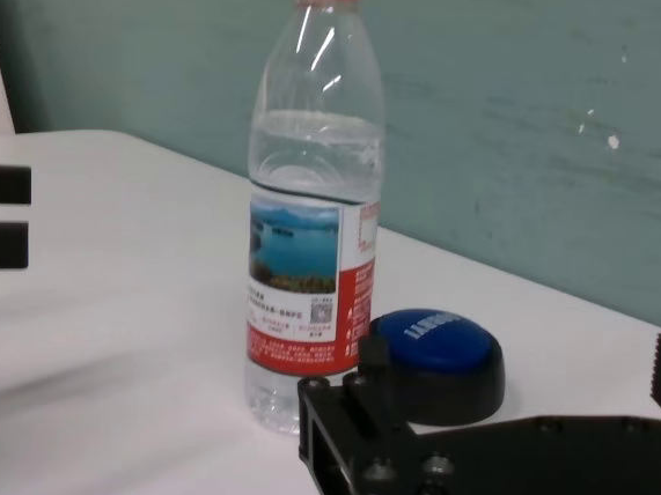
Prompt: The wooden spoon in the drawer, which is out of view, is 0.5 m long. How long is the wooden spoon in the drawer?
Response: 0.5 m

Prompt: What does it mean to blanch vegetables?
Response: Boil them briefly, then cool them quickly

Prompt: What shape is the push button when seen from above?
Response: Round

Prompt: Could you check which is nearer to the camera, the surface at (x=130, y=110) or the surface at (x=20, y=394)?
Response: The surface at (x=20, y=394) is nearer the lens.

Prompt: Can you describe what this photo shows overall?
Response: A clear plastic bottle, partly filled and with a printed label, stands beside a blue push button with a black base. Both are on a pale surface in front of a greenish wall with a few light marks. Dark gripper parts show at the edges of the view.

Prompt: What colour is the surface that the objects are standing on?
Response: White

